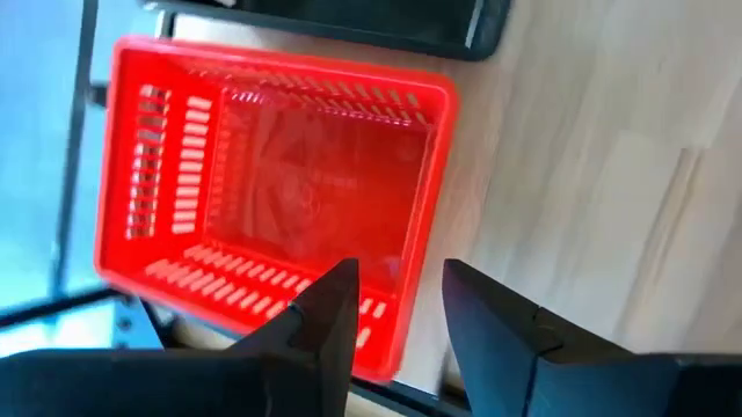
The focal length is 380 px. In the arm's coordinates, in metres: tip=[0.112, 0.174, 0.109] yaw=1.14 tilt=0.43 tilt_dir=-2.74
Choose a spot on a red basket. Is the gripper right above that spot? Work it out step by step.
Red basket: pixel (273, 198)
Where the gripper would land: (456, 231)
Offset right in the image ≈ -0.107 m
Offset up in the image ≈ 0.020 m
Image right, in the arm's axes = (cos(yaw), sin(yaw)) = (cos(1.14), sin(1.14)) = (0.418, 0.909)
Image up, in the arm's axes = (-sin(yaw), cos(yaw)) = (-0.909, 0.418)
Move = offset right × image right + offset up × image up = -0.107 × (0.418, 0.909) + 0.020 × (-0.909, 0.418) = (-0.063, -0.089) m
New position = tip + move = (0.112, 0.174) + (-0.063, -0.089) = (0.049, 0.085) m
Distance to move = √((-0.063)² + (-0.089)²) = 0.109 m
Lined up (within 0.02 m)? 0.109 ≥ 0.02, so no
